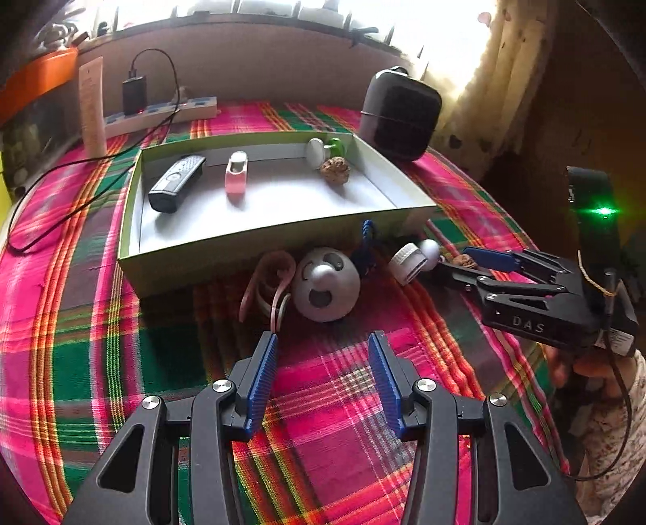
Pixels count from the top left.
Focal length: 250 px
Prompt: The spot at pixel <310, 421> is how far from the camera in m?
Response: 0.107 m

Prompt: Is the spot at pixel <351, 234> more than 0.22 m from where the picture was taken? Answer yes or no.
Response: no

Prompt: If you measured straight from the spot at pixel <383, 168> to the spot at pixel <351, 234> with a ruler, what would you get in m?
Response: 0.118 m

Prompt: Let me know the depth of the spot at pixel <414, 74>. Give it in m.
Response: 0.534 m

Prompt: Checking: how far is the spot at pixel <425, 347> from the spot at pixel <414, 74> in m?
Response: 0.786 m

